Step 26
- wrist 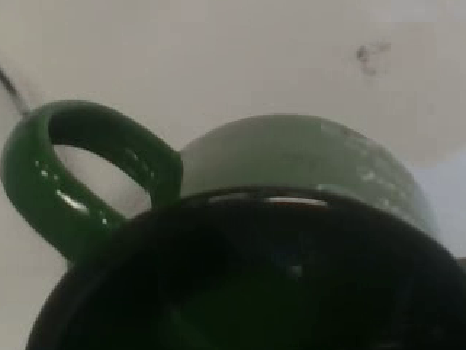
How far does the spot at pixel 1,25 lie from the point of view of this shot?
0.290 m
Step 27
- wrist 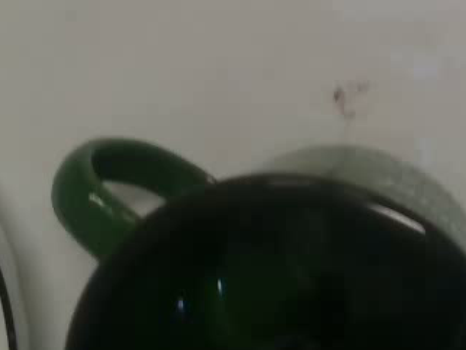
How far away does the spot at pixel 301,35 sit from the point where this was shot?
0.233 m
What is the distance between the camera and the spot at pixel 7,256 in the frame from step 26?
0.301 m
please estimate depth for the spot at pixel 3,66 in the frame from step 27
0.253 m
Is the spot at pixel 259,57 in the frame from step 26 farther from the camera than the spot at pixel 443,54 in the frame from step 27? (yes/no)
yes
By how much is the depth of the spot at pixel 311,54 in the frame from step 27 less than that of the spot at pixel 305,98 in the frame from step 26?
0.037 m
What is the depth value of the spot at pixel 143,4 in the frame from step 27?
0.241 m
